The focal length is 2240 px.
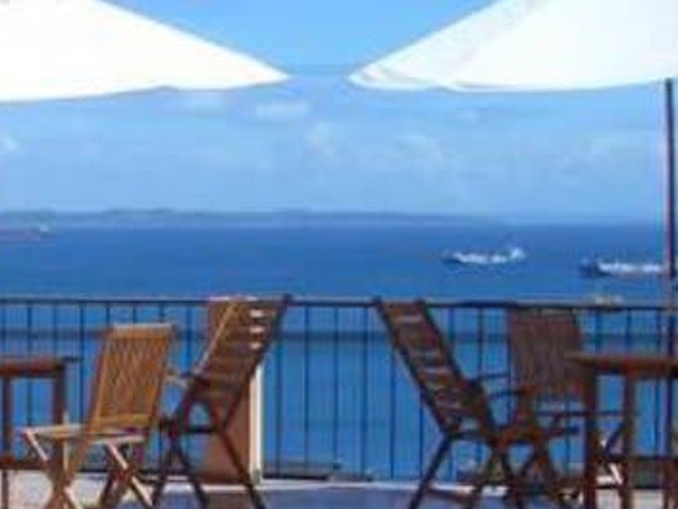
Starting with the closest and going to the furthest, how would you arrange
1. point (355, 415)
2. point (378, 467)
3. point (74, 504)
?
1. point (74, 504)
2. point (378, 467)
3. point (355, 415)

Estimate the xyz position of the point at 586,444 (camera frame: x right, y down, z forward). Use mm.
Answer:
(955, 732, 8643)

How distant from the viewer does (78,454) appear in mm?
8217

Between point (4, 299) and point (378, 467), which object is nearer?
point (4, 299)

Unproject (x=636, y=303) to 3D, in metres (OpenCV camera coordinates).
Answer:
(1.38, 0.23, 10.39)

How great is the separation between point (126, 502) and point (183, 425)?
666 mm

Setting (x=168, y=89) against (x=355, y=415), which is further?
(x=355, y=415)

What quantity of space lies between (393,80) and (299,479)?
8.61 ft

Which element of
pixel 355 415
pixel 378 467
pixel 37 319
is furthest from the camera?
pixel 37 319

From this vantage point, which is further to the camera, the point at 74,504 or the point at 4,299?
the point at 4,299

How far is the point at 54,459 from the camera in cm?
832

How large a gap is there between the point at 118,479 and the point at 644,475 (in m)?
2.43

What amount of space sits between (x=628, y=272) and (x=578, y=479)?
2722 inches

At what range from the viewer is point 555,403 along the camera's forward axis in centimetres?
927

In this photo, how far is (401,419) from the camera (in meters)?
41.2

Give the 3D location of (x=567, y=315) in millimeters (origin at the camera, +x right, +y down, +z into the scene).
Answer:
(956, 255, 9397)

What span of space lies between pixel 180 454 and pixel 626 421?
1.83m

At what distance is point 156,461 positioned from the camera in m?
9.71

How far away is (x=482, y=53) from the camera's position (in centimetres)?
843

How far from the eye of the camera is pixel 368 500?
31.6ft

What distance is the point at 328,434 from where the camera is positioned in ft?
114

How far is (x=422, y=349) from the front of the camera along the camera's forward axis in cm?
870

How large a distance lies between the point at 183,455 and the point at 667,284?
2068 millimetres
